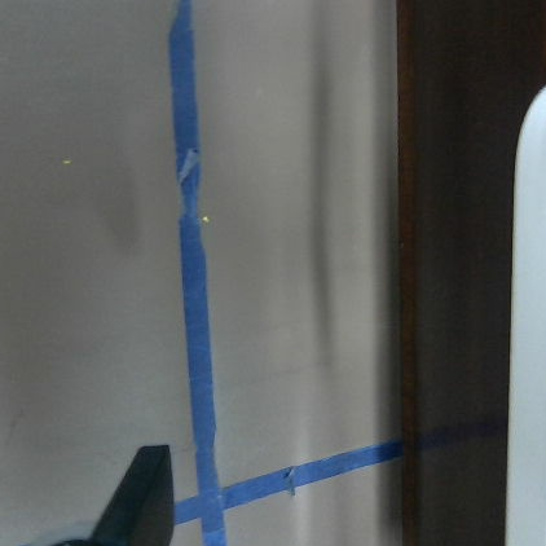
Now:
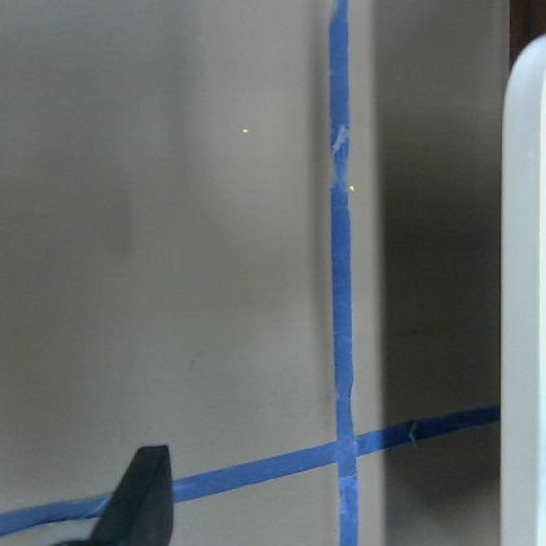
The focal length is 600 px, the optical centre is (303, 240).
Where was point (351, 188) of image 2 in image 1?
[204, 219]
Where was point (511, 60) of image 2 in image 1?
[398, 65]
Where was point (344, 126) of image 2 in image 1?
[193, 150]
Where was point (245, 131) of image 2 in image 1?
[66, 162]
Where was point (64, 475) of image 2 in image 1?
out of view
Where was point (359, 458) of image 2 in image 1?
[226, 511]
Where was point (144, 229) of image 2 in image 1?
out of view
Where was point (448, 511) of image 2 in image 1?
out of view
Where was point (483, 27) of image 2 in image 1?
[363, 30]
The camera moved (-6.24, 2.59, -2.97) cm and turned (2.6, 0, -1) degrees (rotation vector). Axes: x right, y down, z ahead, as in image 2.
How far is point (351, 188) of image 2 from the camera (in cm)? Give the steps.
In image 1: (204, 219)
Lens distortion: small
Without the rotation = (204, 219) rotated by (-2.6, 0, 1) degrees = (204, 245)
Parallax in x = 204 - 351 = -147 px
Pixels from centre = 204 - 303 = -99 px
Depth = (focal length * move right - pixels from centre * move ahead) / parallax = (600 * (-6.24) - (-99) * (-2.97)) / (-147) = (-3744 - 294.03) / (-147) = -4038.03 / (-147) = 27.5 cm
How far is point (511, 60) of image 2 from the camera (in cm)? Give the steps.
In image 1: (398, 65)
Lens distortion: small
Without the rotation = (398, 65) rotated by (-2.6, 0, 1) degrees = (400, 96)
Parallax in x = 400 - 511 = -111 px
Pixels from centre = 400 - 303 = 97 px
Depth = (focal length * move right - pixels from centre * move ahead) / parallax = (600 * (-6.24) - 97 * (-2.97)) / (-111) = (-3744 - (-288.09)) / (-111) = -3455.91 / (-111) = 31.1 cm
